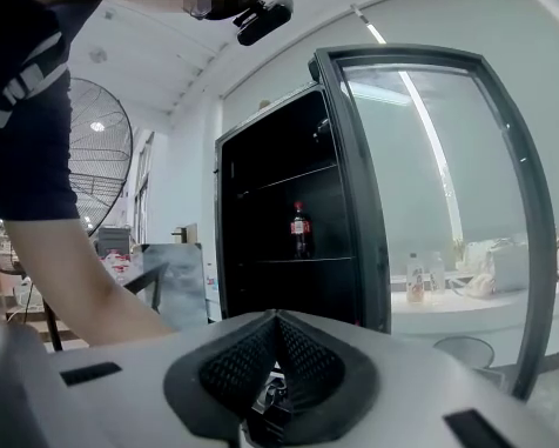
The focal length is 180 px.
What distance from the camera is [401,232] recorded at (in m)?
0.777

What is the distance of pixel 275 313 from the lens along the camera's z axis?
0.102 metres

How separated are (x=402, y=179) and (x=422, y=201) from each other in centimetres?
15.3

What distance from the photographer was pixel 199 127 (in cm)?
186.3

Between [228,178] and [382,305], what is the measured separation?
477 millimetres

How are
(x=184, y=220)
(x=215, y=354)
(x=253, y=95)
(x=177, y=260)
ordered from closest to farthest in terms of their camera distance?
1. (x=215, y=354)
2. (x=177, y=260)
3. (x=253, y=95)
4. (x=184, y=220)

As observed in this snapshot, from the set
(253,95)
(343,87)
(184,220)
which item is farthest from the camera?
(184,220)

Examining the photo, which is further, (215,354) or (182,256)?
(182,256)

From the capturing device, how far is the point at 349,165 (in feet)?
0.707

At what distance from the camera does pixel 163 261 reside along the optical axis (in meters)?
1.264

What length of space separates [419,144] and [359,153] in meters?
0.882

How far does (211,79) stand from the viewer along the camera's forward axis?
1.786 m

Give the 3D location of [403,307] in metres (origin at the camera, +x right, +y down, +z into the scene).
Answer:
(0.554, 0.370, 0.653)

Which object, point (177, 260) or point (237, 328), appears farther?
point (177, 260)

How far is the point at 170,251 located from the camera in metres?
1.328

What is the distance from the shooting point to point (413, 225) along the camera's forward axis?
0.741m

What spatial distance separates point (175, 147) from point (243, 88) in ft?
4.310

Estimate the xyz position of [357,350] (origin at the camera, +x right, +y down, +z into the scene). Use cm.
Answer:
(3.4, 5.6, 6.4)

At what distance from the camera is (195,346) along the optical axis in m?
0.067

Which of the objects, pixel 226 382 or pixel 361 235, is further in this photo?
pixel 361 235

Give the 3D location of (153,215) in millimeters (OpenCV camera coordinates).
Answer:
(-2219, -156, 2738)

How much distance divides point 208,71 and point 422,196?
2.606 meters

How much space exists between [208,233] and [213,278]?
0.419 metres
